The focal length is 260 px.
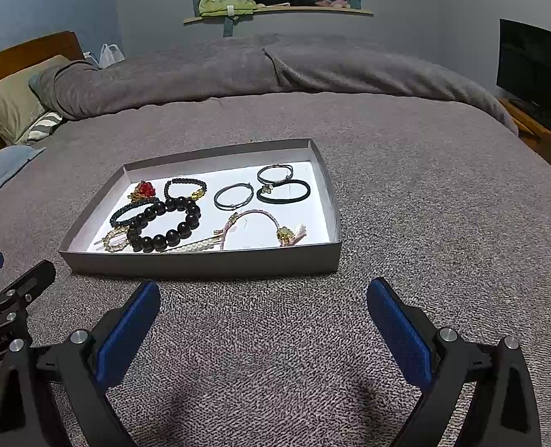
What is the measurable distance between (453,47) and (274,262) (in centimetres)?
241.1

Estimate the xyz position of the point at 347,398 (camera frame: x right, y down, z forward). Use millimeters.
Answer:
(45, 108, 128)

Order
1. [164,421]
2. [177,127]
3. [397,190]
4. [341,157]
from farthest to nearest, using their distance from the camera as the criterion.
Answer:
[177,127] > [341,157] > [397,190] > [164,421]

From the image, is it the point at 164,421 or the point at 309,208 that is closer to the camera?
the point at 164,421

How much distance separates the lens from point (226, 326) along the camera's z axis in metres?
0.18

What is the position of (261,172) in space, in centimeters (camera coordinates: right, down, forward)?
(-1.9, -6.7, 33.6)

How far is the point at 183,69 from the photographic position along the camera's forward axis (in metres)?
0.68

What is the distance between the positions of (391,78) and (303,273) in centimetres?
64.7

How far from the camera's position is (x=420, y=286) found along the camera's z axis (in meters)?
0.19

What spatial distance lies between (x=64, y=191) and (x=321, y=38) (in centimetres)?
121.5

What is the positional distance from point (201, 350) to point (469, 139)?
1.832ft

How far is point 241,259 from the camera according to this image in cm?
19.7

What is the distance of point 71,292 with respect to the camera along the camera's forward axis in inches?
8.01

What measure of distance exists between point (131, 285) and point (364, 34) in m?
2.39

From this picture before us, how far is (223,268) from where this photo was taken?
204 millimetres

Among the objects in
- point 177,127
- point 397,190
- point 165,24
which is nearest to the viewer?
point 397,190

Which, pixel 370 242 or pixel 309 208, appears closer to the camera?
pixel 370 242

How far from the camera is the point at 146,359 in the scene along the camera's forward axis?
0.16m

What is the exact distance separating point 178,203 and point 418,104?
2.005 feet

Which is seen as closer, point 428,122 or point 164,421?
point 164,421

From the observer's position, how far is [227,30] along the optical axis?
5.496 feet

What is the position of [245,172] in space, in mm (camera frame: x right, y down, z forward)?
(-40, -69, 342)

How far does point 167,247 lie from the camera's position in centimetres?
25.1
